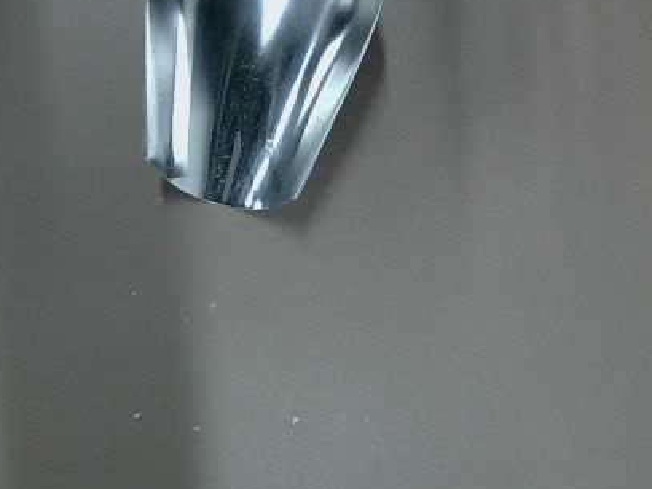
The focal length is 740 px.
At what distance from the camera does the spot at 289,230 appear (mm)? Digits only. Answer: 337
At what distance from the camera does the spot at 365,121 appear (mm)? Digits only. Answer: 334
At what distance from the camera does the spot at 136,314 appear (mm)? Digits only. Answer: 338
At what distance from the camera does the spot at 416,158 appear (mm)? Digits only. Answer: 336
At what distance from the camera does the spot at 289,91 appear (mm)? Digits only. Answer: 310
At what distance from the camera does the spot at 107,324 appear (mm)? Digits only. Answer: 338
